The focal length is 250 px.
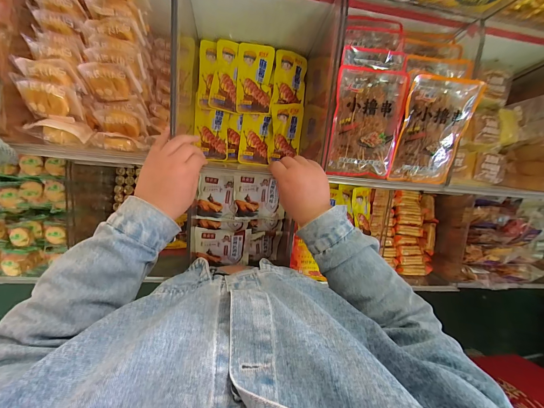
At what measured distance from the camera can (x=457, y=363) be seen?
0.829 feet

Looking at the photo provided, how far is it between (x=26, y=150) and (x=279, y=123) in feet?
1.41

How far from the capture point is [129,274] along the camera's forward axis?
31.6cm

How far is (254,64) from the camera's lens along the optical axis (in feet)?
1.66

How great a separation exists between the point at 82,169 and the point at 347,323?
695 mm

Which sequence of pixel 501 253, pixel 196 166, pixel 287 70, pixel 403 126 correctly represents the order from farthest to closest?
1. pixel 501 253
2. pixel 287 70
3. pixel 403 126
4. pixel 196 166

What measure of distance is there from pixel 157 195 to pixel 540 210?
3.433ft

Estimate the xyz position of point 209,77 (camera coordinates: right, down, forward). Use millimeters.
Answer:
(-126, -258, 501)

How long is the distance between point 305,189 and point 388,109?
0.20 meters

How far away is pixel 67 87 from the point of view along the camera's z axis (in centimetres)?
38.1

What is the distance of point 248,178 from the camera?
2.027 ft

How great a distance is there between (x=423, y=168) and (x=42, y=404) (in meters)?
0.55

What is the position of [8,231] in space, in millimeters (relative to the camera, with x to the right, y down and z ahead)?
(-560, 58, 525)

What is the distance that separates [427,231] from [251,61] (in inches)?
27.88

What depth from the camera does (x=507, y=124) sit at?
1.792 feet

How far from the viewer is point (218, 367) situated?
0.21 metres

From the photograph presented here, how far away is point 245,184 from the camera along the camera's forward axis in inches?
24.43

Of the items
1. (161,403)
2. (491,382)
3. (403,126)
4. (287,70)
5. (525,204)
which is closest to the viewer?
(161,403)

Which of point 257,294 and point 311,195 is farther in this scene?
point 311,195

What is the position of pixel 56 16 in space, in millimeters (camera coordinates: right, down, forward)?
(-333, -289, 381)

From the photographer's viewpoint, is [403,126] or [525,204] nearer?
[403,126]

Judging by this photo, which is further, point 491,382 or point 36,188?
point 36,188

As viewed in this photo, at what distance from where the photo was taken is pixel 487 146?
1.823 feet
